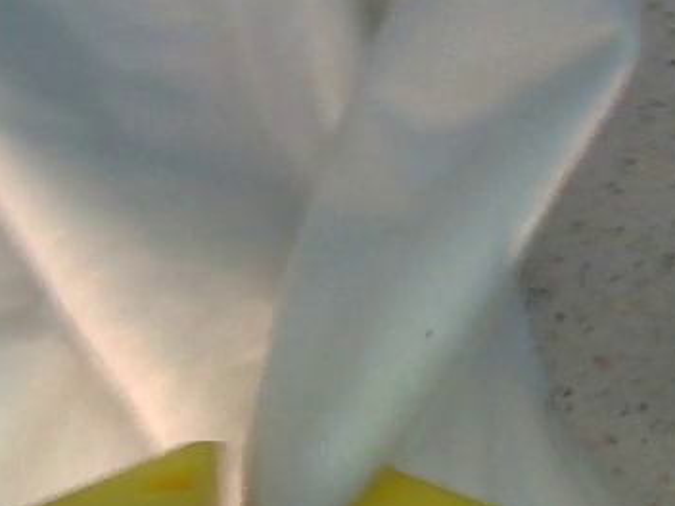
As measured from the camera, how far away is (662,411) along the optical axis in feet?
0.603

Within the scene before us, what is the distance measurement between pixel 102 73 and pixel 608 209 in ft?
0.410

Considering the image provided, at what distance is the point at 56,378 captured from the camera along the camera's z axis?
169mm

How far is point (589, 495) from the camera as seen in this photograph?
0.181m

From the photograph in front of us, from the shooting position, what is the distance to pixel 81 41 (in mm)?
175

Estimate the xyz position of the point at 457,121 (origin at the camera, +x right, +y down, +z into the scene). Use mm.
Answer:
(25, -28, 164)

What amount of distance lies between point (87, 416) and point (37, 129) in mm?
68

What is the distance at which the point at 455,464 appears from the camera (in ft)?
0.575

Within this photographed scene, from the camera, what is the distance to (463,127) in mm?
163

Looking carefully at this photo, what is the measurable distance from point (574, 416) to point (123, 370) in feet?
0.339

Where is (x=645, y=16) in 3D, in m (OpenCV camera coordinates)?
(0.074, -0.058, 0.189)

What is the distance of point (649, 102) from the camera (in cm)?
18.7

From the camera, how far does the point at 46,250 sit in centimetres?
16.6

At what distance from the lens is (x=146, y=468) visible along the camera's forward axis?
0.273ft

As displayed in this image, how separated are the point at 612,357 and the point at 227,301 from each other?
3.55 inches

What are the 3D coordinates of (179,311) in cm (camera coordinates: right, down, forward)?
(-3.5, 1.3, 16.5)

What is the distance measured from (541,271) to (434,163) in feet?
0.142

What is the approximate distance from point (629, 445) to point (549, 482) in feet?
0.068
